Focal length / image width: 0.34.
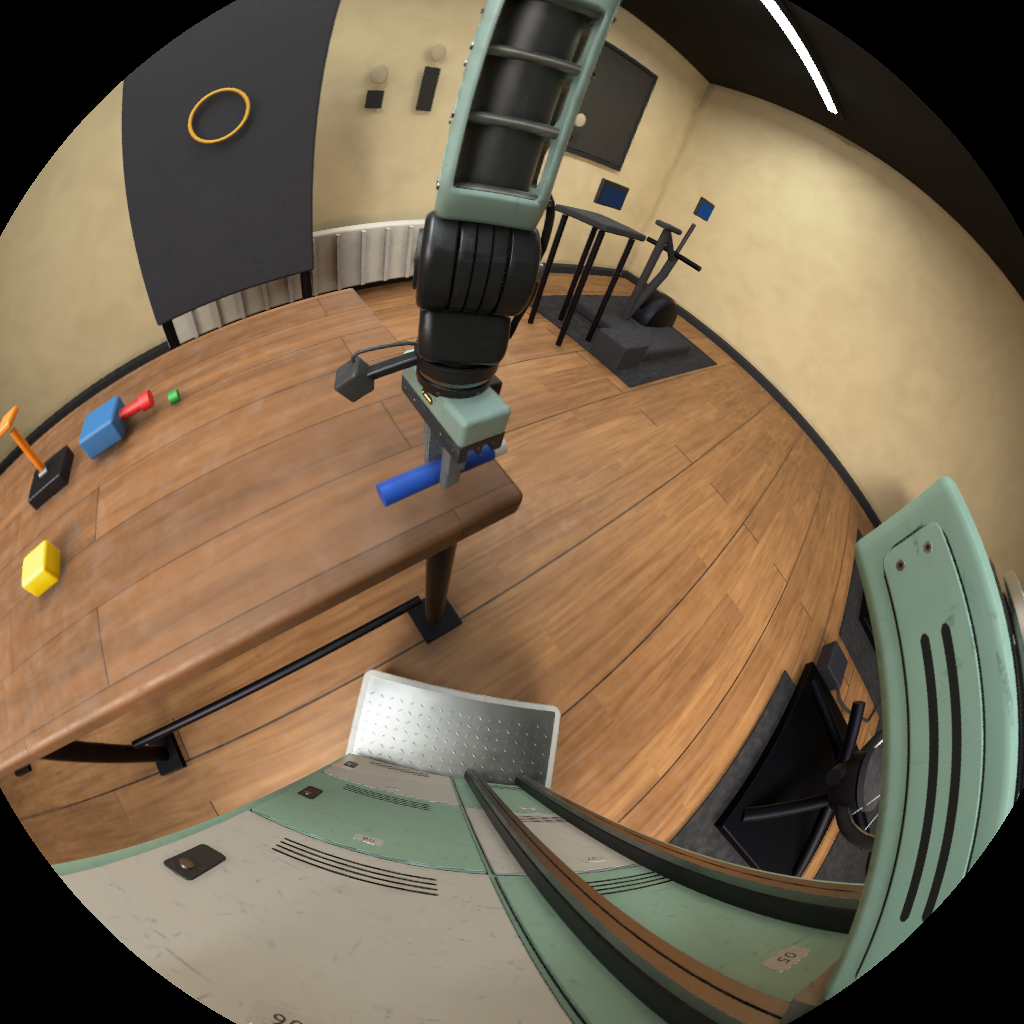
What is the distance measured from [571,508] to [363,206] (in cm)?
260.7

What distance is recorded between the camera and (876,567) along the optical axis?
0.071 m

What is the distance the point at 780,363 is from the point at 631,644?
12.491 feet

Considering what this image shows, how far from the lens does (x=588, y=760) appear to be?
3.184ft

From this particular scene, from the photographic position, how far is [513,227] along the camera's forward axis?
6.40 inches

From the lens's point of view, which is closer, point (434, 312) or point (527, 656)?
point (434, 312)

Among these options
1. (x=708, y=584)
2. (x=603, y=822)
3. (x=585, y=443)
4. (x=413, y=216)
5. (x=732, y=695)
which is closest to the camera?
(x=603, y=822)

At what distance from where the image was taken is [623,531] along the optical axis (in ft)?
4.981

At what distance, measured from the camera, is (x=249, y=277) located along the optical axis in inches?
41.05

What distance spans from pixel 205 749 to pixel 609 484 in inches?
79.74

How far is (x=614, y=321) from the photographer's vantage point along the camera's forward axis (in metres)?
2.495

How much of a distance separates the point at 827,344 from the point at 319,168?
4.798m

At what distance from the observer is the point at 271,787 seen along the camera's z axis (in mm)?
674

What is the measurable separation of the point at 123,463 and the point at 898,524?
0.868 m

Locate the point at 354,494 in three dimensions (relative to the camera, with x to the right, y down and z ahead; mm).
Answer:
(-209, -23, 433)

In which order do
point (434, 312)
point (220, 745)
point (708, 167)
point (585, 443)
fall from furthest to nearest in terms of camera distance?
point (708, 167)
point (585, 443)
point (220, 745)
point (434, 312)

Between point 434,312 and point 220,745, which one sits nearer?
point 434,312

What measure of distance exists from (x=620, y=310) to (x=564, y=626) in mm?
2786

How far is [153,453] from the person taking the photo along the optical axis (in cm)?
36.9

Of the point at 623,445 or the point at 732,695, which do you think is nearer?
the point at 732,695

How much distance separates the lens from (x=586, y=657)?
3.860 feet

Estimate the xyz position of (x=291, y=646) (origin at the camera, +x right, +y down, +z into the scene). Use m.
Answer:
(-0.735, 0.448, 0.949)

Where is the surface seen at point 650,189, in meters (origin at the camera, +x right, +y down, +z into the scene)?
(1.695, -3.947, 2.751)
